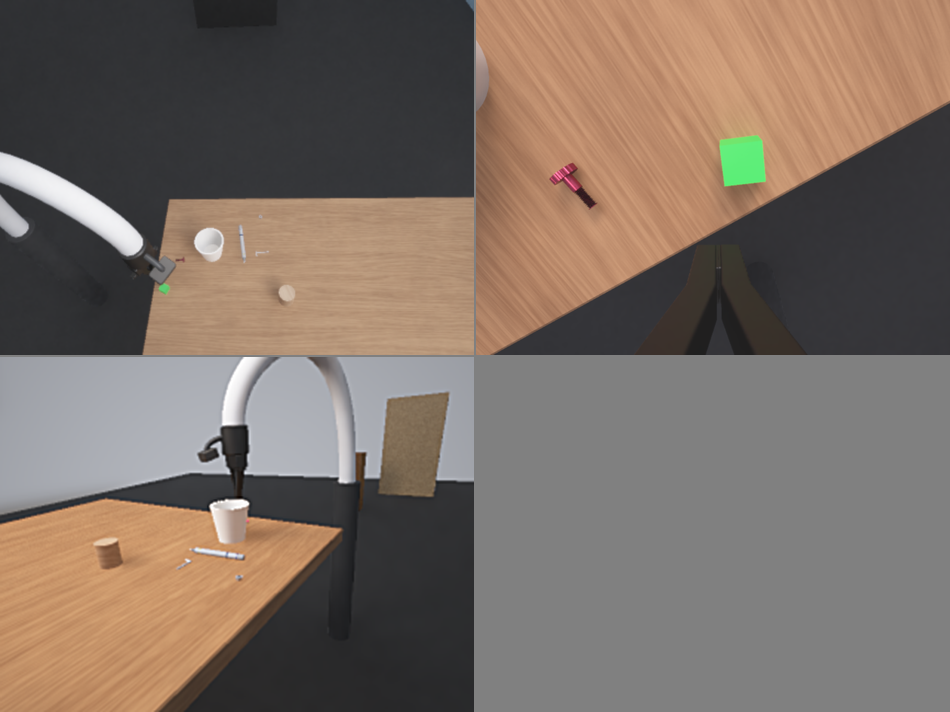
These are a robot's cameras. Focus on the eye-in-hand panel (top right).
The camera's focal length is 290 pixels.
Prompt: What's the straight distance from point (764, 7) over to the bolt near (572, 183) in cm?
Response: 13.0 cm

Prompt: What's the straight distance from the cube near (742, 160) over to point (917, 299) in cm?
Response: 104.8 cm

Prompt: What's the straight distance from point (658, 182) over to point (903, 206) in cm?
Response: 86.6 cm

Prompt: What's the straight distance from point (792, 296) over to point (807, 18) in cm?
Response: 91.2 cm

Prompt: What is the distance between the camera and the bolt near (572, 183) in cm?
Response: 15.1 cm

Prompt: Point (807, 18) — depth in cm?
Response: 13.5 cm

